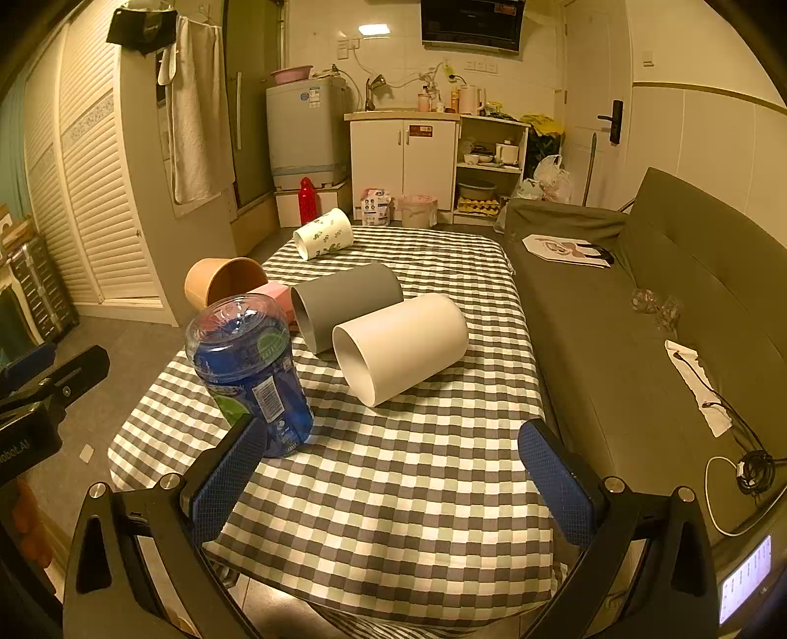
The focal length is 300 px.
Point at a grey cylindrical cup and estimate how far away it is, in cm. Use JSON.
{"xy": [345, 305], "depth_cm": 27.2}
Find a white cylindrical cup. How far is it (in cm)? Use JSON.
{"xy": [401, 347], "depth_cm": 22.4}
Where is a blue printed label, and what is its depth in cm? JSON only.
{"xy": [254, 379], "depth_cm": 16.2}
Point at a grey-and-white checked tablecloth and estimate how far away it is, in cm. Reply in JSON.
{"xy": [394, 467], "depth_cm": 20.5}
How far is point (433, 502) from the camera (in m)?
0.182
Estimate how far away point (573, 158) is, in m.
1.520
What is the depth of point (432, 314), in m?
0.243
